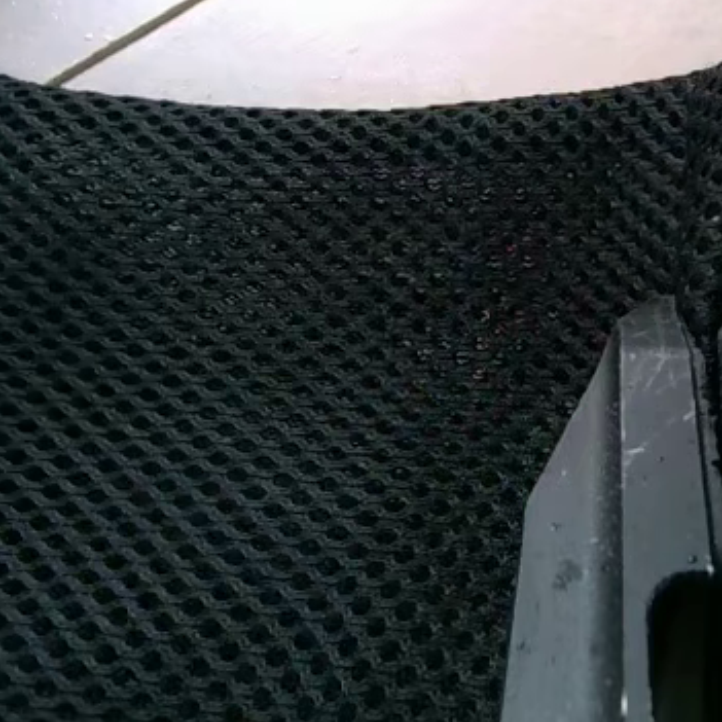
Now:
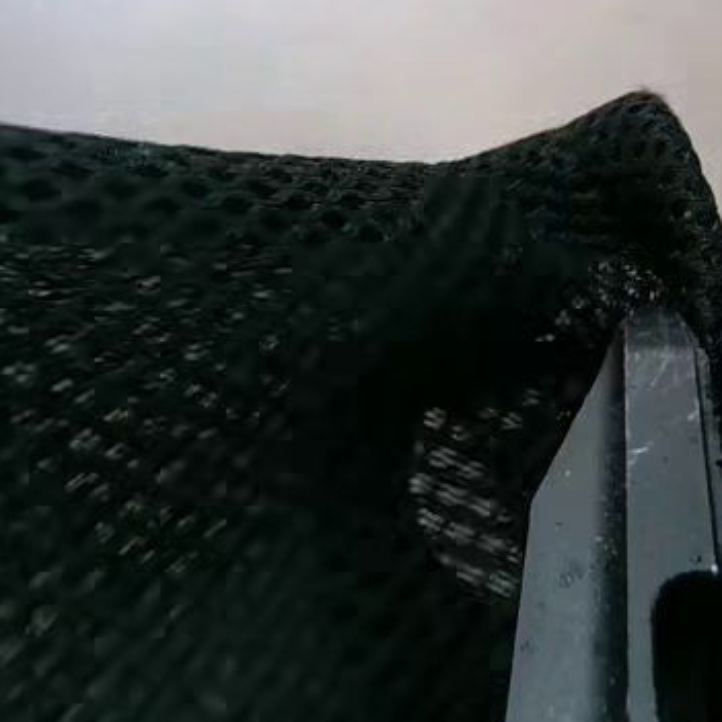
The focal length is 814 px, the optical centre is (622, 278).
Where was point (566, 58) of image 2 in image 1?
[644, 41]
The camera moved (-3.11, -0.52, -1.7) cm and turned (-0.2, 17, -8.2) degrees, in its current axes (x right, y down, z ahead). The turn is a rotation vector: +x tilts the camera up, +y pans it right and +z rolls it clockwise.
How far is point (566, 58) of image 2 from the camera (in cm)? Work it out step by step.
Match in image 1: (644, 41)
Lens distortion: small
Without the rotation = (644, 41) rotated by (0.2, -17, 8.2) degrees = (434, 19)
Disparity in x = 434 − 566 = -132 px
Pixels from centre = 434 − 622 = -188 px
Depth = (focal length × move right − pixels from centre × move ahead) / disparity = (814 × (-3.11) − (-188) × (-1.7)) / (-132) = (-2531.54 − 319.6) / (-132) = -2851.14 / (-132) = 21.6 cm
